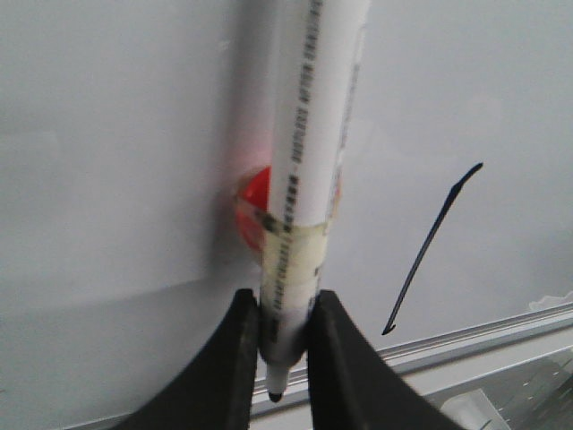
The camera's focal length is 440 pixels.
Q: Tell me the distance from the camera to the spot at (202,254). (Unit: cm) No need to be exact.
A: The spot at (202,254) sits about 13 cm away.
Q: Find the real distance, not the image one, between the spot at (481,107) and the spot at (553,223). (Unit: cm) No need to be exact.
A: I'd say 9 cm.
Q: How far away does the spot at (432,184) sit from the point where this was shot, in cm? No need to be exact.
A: 15 cm or so.
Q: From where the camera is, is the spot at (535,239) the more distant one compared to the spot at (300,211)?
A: yes
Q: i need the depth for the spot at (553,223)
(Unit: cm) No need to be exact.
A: I'd estimate 20 cm.
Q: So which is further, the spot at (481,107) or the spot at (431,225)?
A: The spot at (431,225) is further.
